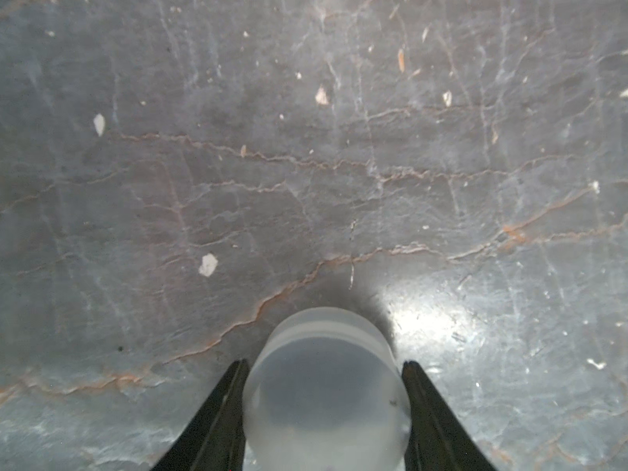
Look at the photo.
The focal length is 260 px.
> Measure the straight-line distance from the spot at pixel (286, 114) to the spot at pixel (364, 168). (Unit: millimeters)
33
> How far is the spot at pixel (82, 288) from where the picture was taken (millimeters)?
100
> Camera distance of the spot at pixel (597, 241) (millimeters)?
101
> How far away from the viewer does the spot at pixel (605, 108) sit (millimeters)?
94
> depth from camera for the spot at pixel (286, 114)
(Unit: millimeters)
93
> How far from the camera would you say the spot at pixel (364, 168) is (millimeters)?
96
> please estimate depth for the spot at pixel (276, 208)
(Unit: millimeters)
97
